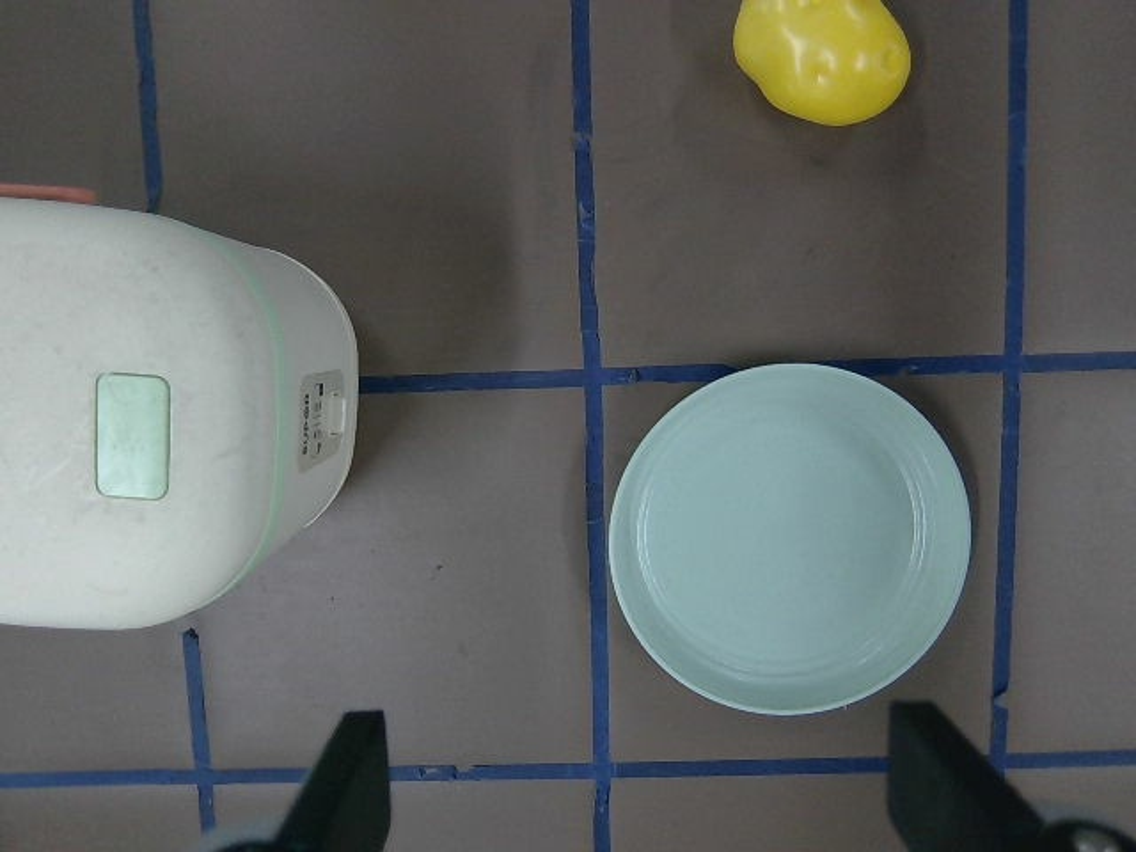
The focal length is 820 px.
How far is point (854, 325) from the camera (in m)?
0.469
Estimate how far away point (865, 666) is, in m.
0.481
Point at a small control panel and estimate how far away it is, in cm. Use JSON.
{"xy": [320, 419], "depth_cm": 38.1}
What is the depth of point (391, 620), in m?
0.495
